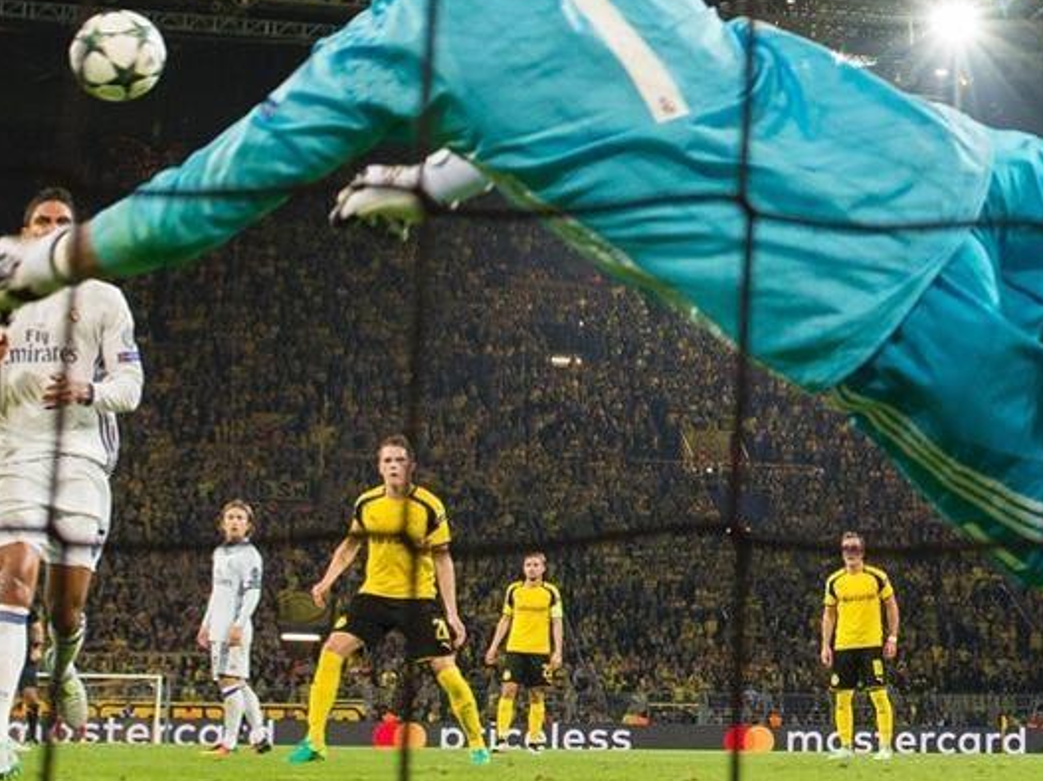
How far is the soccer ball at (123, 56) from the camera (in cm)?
520.7
